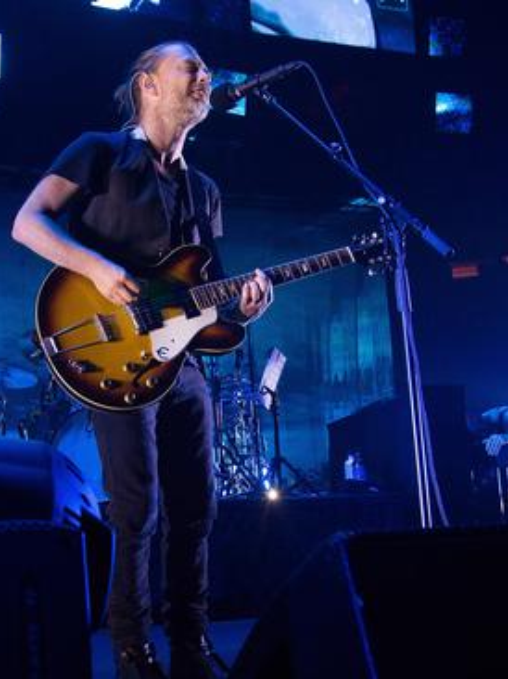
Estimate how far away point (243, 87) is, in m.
3.913
